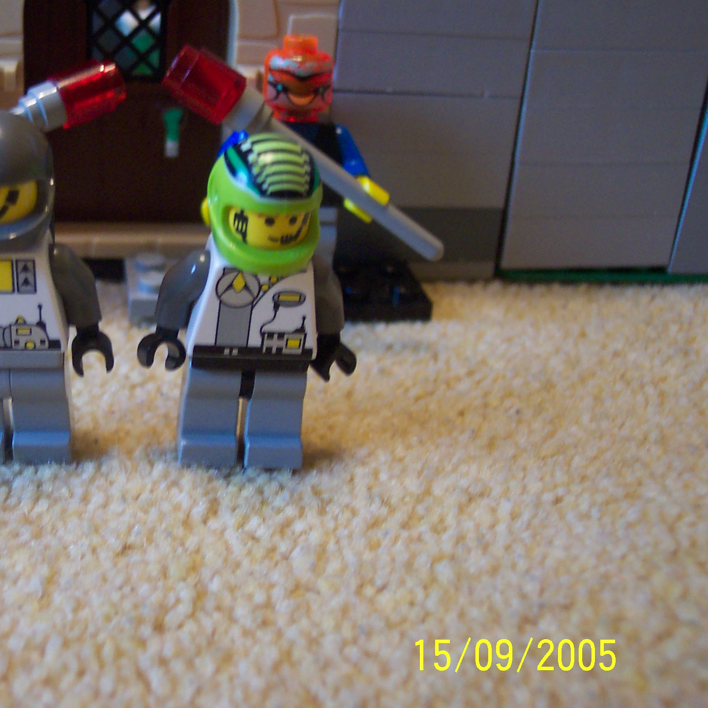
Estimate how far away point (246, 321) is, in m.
0.130
